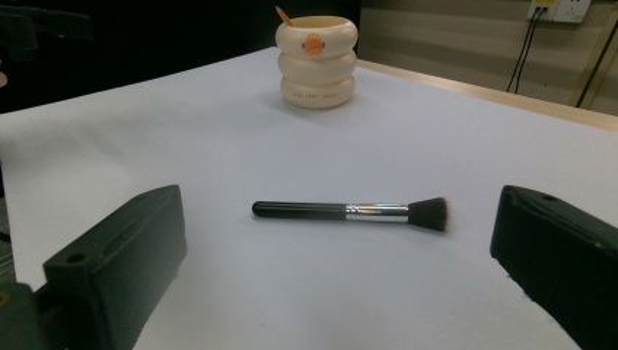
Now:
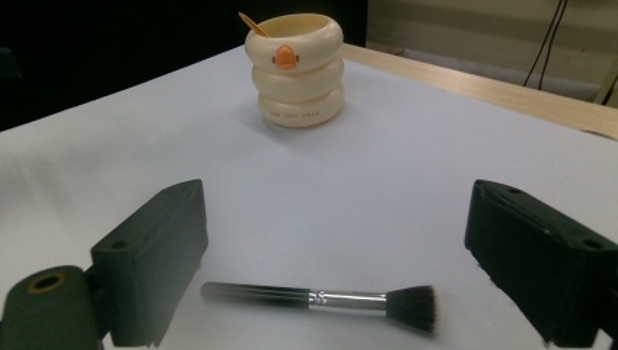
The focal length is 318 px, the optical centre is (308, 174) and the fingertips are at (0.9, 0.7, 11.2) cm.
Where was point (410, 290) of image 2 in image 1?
[427, 201]
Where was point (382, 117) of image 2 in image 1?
[388, 105]
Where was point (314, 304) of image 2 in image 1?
[350, 213]
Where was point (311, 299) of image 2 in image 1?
[347, 210]
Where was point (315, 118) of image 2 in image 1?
[332, 100]
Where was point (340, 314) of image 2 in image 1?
[370, 222]
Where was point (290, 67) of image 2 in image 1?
[316, 52]
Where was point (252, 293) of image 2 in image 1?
[297, 208]
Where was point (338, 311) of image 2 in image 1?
[369, 219]
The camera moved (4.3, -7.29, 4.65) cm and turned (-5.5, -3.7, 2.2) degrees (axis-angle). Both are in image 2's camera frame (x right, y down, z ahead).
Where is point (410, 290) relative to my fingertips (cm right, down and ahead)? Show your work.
Match in image 1: (427, 201)
Lens distortion: small
Without the rotation = (427, 201) rotated by (5.5, 3.7, -2.2) degrees = (451, 166)
Shift in y = 166 - 290 = -124 px
Pixels from centre = 166 - 174 = -8 px
Depth = (focal length × move down - pixels from centre × move ahead) / shift = (318 × (-7.29) - (-8) × 4.65) / (-124) = (-2318.22 - (-37.2)) / (-124) = -2281.02 / (-124) = 18.4 cm
Right of the camera = (x - centre x) × depth / focal length = (410 - 308) × 18.4 / 318 = 5.9 cm
Down from the camera = (y - centre y) × depth / focal length = (290 - 174) × 18.4 / 318 = 6.7 cm
From the fingertips = (right, down, depth) - fingertips = (5.9, 6.7, 18.4) - (0.9, 0.7, 11.2) = (5.0, 6.0, 7.2) cm
Between the fingers? no
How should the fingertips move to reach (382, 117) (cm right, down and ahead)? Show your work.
Match in image 1: (388, 105)
Lens distortion: small
Without the rotation = (388, 105) rotated by (5.5, 3.7, -2.2) degrees = (409, 67)
Shift in y = 67 - 117 = -50 px
Pixels from centre = 67 - 174 = -107 px
Depth = (focal length × move down - pixels from centre × move ahead) / shift = (318 × (-7.29) - (-107) × 4.65) / (-50) = (-2318.22 - (-497.55)) / (-50) = -1820.67 / (-50) = 36.4 cm
Right of the camera = (x - centre x) × depth / focal length = (382 - 308) × 36.4 / 318 = 8.5 cm
Down from the camera = (y - centre y) × depth / focal length = (117 - 174) × 36.4 / 318 = -6.5 cm
From the fingertips = (right, down, depth) - fingertips = (8.5, -6.5, 36.4) - (0.9, 0.7, 11.2) = (7.6, -7.2, 25.2) cm
Between the fingers? no
